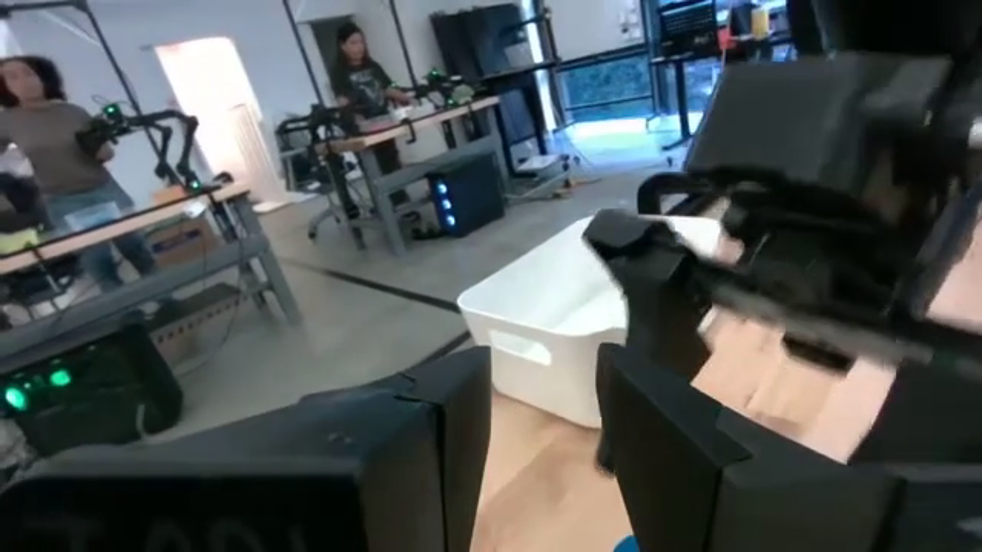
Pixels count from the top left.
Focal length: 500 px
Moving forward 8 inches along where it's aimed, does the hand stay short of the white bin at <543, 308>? yes
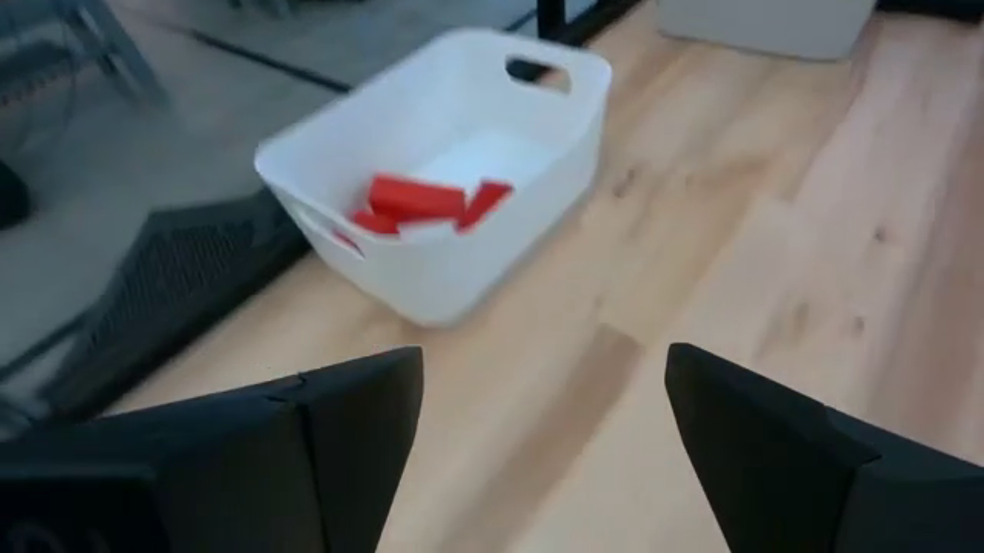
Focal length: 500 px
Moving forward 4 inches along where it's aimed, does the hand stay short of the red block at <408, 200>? yes
